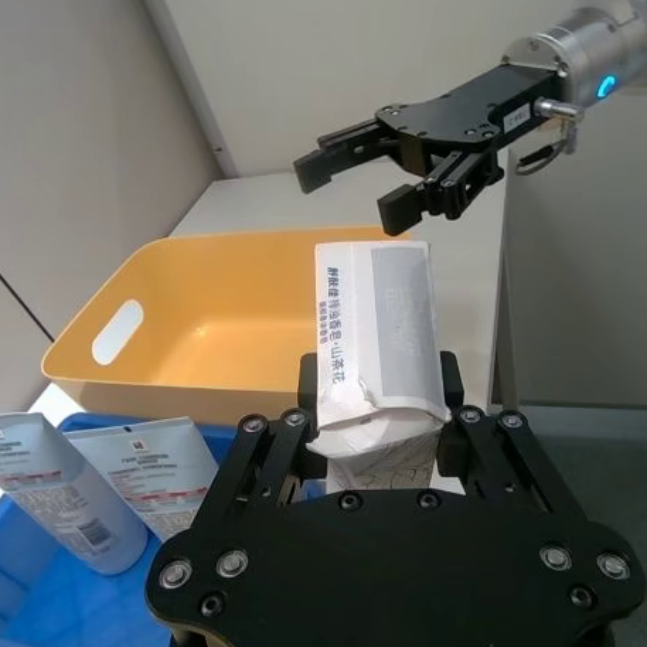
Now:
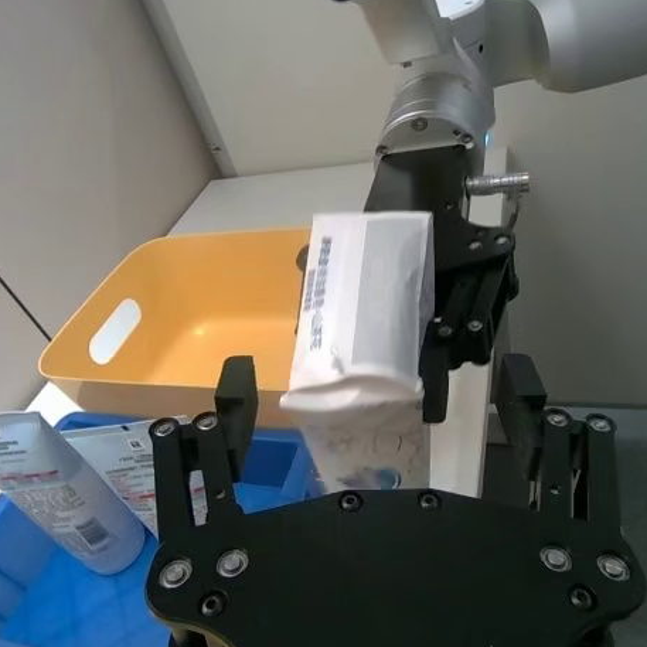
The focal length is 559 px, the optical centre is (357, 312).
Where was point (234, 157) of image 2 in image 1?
[236, 158]
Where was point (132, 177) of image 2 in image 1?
[134, 178]
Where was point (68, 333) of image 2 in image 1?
[71, 334]
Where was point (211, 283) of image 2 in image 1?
[213, 284]
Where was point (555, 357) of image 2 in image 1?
[557, 358]
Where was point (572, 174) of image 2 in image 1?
[574, 175]
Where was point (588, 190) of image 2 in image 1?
[590, 191]
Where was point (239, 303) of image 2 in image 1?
[242, 304]
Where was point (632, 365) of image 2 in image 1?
[634, 366]
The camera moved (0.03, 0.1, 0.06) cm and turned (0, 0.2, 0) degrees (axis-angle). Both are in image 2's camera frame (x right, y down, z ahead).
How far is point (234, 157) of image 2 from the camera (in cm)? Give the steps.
In image 1: (236, 158)
Lens distortion: small
Corrected for the turn = (236, 158) rotated by (0, -0.2, 0) degrees = (234, 158)
Disparity in y = 158 - 157 = 1 px, too small to triangulate
Depth by eye ≈ 87.1 cm
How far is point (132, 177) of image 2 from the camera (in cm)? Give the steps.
In image 1: (134, 178)
Lens distortion: small
Corrected for the turn = (134, 178) rotated by (0, -0.2, 0) degrees = (132, 178)
Disparity in y = 178 - 177 = 1 px, too small to triangulate
Depth by eye ≈ 71.8 cm
